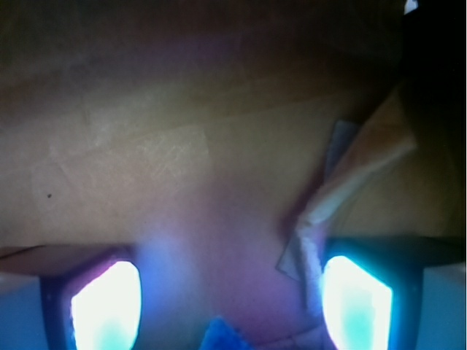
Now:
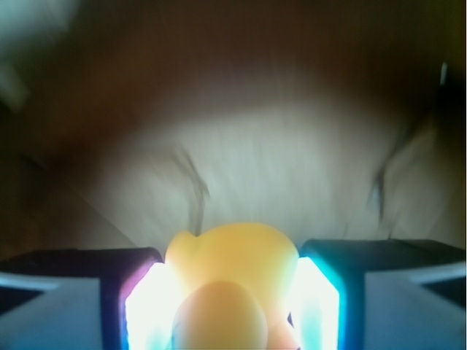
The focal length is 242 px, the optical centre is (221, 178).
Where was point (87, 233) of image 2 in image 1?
out of view
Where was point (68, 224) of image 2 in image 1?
out of view
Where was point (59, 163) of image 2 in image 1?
out of view
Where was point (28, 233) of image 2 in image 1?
out of view
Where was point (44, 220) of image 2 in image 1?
out of view
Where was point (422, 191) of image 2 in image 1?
[385, 228]
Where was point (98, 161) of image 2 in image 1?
out of view
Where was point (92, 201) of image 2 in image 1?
out of view
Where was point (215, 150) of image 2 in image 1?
out of view
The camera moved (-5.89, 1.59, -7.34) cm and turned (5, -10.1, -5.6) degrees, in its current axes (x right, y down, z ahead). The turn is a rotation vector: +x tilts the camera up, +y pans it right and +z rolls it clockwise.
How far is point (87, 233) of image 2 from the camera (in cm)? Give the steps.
In image 1: out of view, so can't triangulate
Estimated depth ≈ 13.7 cm
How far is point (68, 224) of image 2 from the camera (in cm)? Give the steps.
In image 1: out of view, so can't triangulate
Estimated depth ≈ 13.9 cm
